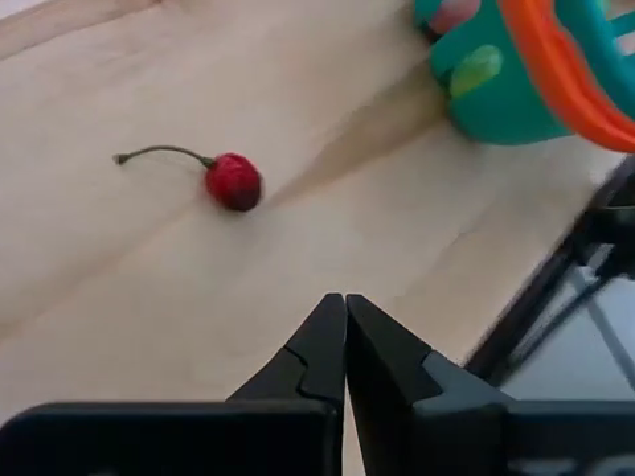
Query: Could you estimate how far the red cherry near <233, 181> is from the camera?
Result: It's roughly 15.9 centimeters from the lens.
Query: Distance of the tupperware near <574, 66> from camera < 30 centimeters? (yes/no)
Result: Yes
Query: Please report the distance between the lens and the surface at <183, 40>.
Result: About 17.1 centimeters from the camera.
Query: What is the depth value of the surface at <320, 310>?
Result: About 9.4 centimeters from the camera.
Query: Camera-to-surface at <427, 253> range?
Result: Around 21.4 centimeters.
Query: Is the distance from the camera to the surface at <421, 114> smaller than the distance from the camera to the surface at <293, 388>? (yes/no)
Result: No
